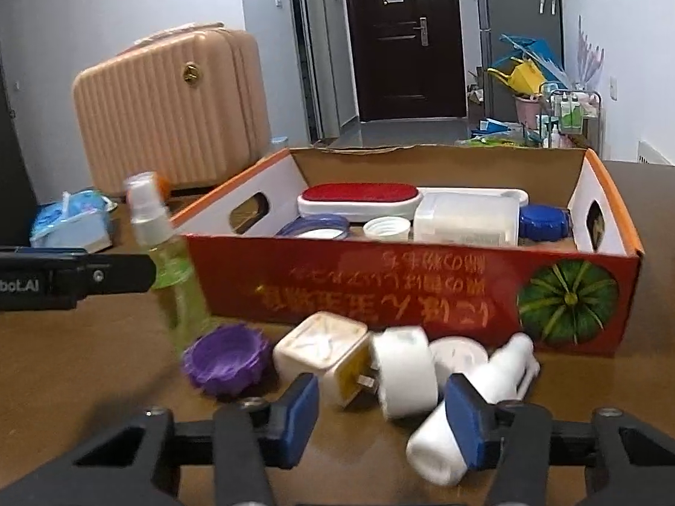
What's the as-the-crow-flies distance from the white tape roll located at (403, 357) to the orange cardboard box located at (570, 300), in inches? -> 3.9 in
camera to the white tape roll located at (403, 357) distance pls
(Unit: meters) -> 0.203 m
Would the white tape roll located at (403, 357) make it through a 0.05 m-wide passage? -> yes
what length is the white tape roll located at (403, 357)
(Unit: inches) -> 1.7 in
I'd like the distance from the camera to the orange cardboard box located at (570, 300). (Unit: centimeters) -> 23.0 cm
